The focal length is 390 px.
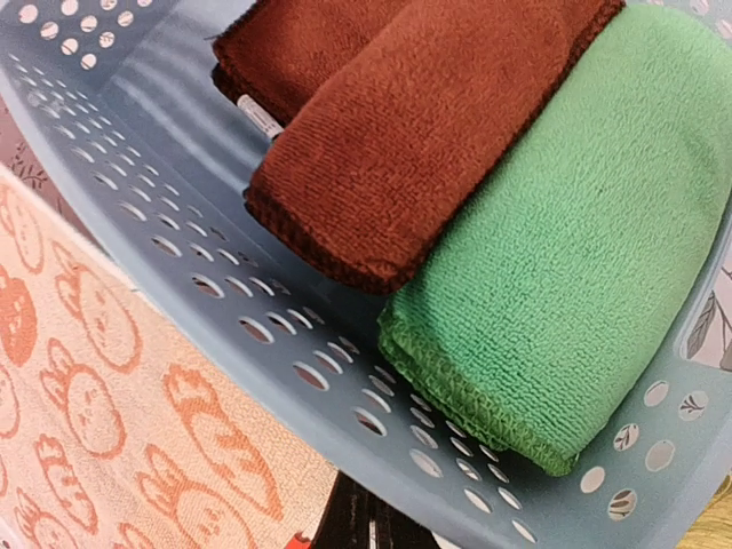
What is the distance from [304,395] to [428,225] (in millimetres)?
49

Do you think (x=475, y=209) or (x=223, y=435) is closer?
(x=475, y=209)

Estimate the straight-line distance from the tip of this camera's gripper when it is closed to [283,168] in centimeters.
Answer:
8.2

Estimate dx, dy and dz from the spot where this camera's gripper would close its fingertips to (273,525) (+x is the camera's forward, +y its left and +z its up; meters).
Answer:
(0.046, 0.042, -0.056)

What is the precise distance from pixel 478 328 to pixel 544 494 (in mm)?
52

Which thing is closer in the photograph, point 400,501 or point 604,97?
point 400,501

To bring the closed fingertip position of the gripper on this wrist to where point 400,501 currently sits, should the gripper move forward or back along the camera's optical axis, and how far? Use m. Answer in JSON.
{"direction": "back", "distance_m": 0.037}

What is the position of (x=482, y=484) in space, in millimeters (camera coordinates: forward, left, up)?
(73, -24, -46)

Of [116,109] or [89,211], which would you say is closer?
[89,211]

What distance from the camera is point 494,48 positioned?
93 millimetres

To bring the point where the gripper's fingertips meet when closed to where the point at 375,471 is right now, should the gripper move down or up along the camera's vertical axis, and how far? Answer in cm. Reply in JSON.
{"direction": "up", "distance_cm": 2.0}

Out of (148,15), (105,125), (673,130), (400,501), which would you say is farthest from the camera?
(148,15)

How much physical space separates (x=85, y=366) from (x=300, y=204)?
0.150m

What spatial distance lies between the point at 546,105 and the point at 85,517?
11.02 inches

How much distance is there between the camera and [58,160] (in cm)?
7.0

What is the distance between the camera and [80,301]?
0.157 metres

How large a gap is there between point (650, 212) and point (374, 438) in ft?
0.280

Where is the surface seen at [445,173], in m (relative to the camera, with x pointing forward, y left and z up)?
(0.089, -0.018, 0.023)

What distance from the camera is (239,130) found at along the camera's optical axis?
0.152 m

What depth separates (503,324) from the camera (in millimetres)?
86

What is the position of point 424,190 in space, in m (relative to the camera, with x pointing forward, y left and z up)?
(0.089, -0.013, 0.019)

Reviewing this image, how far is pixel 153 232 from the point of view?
0.080 meters

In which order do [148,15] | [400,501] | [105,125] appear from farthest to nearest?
[148,15] > [105,125] > [400,501]

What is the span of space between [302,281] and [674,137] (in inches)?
5.05

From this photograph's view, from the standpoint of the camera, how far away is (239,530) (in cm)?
14.0

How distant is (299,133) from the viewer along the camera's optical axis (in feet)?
0.318

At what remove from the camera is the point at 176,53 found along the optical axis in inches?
6.34
